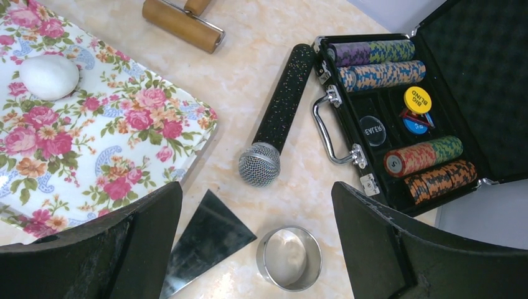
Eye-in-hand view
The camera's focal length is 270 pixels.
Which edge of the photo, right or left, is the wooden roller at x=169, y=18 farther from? right
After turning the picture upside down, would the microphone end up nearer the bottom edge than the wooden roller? no
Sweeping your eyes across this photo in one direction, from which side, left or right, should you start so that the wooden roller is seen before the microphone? left
